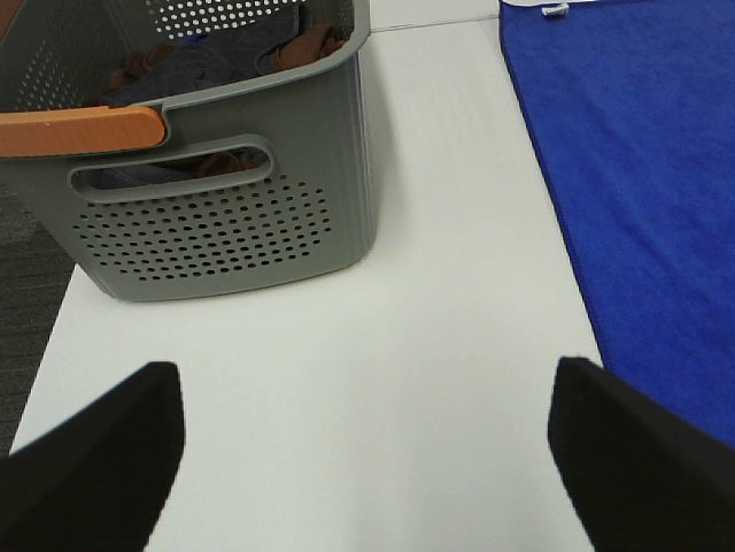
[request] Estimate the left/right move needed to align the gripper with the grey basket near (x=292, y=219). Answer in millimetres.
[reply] Looks like 47 millimetres left.
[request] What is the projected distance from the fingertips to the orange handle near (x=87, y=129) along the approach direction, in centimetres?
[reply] 20.4 centimetres in the pointing direction.
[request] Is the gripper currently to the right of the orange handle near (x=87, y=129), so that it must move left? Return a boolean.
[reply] true
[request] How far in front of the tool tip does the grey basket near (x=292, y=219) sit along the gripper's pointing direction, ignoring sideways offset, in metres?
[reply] Around 0.272 metres forward.
